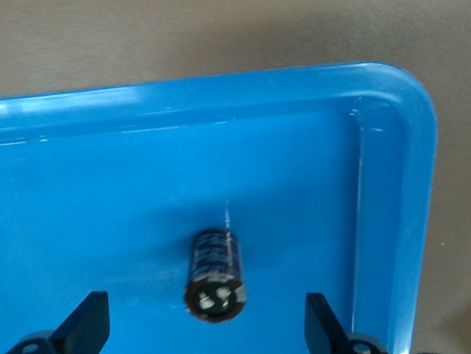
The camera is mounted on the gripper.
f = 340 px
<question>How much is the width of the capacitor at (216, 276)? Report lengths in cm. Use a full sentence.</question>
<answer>Width-wise, the capacitor at (216, 276) comes in at 2.5 centimeters.</answer>
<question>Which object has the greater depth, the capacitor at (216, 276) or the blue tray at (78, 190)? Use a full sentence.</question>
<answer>Of the capacitor at (216, 276) and the blue tray at (78, 190), the more remote from the camera is the blue tray.</answer>
